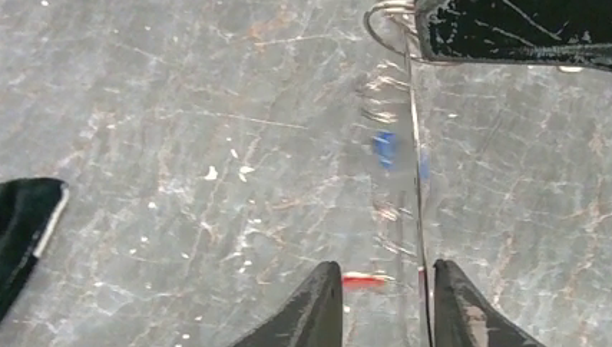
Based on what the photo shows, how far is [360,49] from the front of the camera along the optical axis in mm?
503

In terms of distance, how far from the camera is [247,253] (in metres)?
0.427

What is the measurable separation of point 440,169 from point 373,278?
96 mm

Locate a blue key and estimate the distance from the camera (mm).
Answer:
[386, 149], 455 mm

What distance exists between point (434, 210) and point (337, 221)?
2.70 inches

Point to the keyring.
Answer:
[417,181]

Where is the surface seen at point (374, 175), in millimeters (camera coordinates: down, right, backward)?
(2, 51, -445)

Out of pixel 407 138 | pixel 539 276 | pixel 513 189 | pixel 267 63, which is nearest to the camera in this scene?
pixel 539 276

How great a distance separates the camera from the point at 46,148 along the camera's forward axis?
1.604 feet

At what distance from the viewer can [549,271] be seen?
1.294 ft

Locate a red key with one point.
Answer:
[364,278]

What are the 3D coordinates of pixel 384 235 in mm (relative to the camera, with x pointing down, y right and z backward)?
(43, 55, -421)

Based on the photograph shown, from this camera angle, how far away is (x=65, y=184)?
457 mm

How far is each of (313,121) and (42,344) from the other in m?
0.235

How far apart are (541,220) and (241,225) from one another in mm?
208

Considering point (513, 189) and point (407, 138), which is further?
point (407, 138)

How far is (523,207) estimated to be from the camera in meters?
0.419

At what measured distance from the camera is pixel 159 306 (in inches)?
16.39

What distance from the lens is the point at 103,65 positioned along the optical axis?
1.714 ft

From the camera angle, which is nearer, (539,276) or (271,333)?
(271,333)
